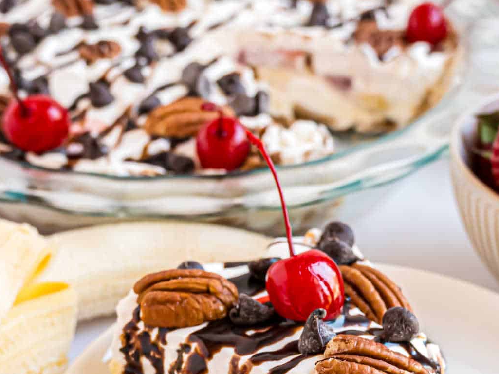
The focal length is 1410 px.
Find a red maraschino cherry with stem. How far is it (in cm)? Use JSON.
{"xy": [301, 271], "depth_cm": 32.5}
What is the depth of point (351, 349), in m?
0.307
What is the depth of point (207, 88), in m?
0.485
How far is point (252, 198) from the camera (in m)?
0.394
